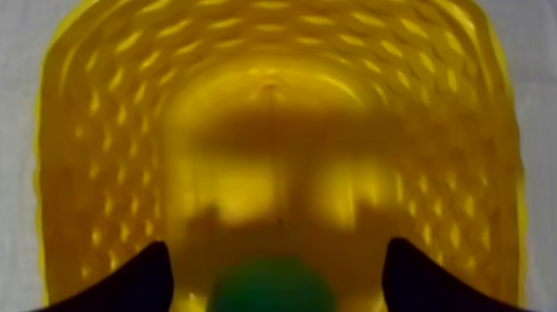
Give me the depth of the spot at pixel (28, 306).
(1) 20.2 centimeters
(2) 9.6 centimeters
(1)

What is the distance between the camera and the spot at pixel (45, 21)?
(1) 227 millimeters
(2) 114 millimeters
(1)

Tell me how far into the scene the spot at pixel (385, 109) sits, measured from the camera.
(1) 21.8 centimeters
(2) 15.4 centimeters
(1)

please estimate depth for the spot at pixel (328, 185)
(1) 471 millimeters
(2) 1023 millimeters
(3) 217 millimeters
(3)

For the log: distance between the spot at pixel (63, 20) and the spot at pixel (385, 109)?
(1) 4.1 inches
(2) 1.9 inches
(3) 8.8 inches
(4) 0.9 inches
(3)

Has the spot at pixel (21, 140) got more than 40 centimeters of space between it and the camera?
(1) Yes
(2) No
(2)

